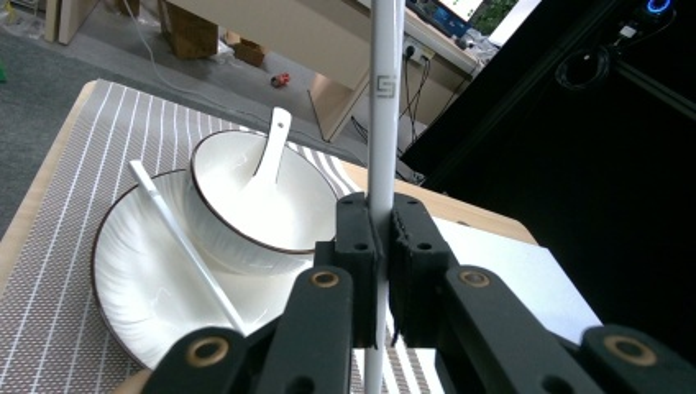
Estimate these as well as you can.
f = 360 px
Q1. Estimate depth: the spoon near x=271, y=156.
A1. The depth is 28.4 cm.

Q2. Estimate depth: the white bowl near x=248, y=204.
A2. The depth is 27.1 cm.

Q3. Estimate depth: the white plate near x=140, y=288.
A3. The depth is 21.7 cm.

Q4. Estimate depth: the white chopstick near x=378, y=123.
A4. The depth is 9.3 cm.

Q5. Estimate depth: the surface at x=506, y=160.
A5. The depth is 156.5 cm.

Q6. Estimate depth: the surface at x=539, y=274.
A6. The depth is 58.8 cm.

